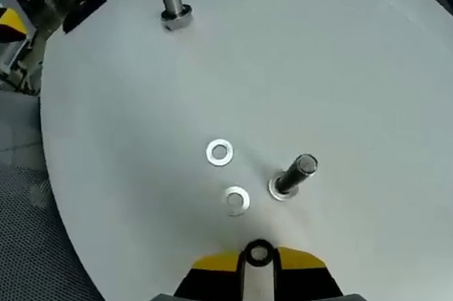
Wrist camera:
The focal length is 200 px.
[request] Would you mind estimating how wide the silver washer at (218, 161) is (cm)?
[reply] 1.9 cm.
